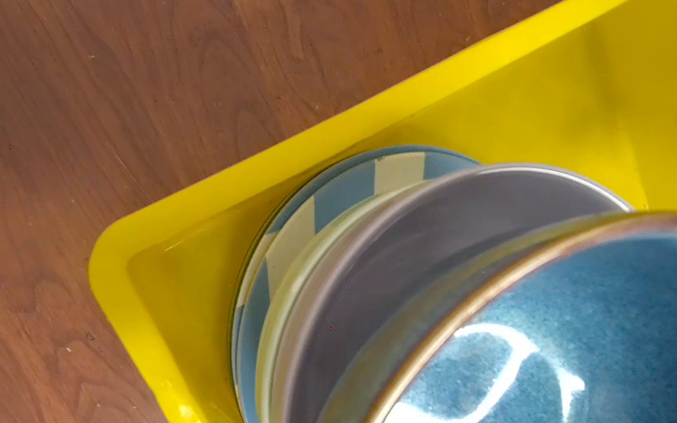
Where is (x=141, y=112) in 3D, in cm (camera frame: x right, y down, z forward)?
(-10.7, -4.8, 23.8)

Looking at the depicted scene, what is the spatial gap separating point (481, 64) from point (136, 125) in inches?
6.89

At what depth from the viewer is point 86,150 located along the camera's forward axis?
228mm

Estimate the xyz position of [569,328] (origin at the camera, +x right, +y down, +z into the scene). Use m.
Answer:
(0.075, 0.037, 0.141)

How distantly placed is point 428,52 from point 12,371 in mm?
300

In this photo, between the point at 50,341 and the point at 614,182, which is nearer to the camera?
the point at 50,341

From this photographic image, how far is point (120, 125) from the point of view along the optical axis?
234 mm

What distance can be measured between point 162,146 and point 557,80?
0.27 m

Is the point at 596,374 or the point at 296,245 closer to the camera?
the point at 596,374

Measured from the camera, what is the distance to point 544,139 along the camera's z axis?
1.066ft

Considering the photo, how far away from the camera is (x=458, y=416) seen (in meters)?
0.14

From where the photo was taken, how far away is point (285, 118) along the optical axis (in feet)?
0.87

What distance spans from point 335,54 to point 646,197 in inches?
10.29

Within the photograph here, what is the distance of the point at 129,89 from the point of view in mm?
237

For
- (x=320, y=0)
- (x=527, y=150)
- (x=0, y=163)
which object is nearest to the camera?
(x=0, y=163)

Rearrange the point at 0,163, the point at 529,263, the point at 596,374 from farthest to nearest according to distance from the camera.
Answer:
the point at 0,163
the point at 596,374
the point at 529,263

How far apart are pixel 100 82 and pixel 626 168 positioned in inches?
14.32

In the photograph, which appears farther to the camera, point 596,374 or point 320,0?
point 320,0

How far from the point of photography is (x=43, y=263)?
0.713 feet

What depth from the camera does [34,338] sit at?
8.42 inches

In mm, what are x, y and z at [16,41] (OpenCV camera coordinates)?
(-160, -77, 220)

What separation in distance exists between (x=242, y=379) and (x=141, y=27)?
0.595 ft

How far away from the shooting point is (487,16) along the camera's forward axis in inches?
12.48
